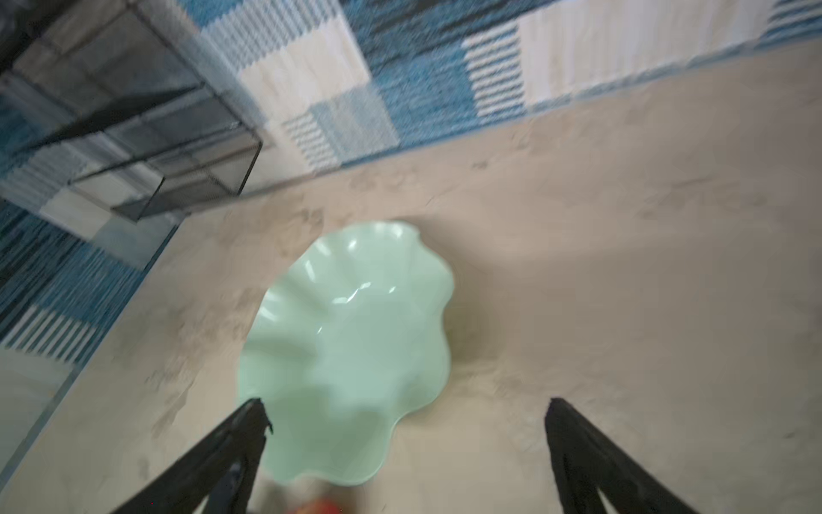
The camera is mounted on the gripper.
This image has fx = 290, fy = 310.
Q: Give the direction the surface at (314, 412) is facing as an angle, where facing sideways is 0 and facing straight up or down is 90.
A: 42°
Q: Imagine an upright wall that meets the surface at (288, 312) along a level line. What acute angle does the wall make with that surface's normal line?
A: 54°
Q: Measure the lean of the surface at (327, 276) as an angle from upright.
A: 37°
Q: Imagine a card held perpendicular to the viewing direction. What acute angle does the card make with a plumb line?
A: 49°
